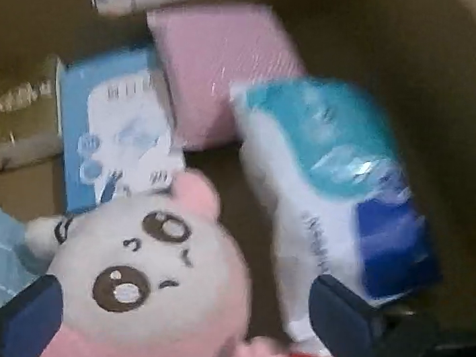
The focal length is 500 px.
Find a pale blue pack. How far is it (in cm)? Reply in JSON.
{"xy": [115, 126], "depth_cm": 29.0}
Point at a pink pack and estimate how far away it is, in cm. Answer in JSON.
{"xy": [221, 72], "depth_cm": 28.4}
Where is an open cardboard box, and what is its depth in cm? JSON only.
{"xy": [450, 112], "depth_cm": 21.8}
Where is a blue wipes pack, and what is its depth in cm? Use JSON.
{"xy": [335, 179], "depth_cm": 20.6}
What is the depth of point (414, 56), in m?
0.240
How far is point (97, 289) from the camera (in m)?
0.169
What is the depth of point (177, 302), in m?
0.171
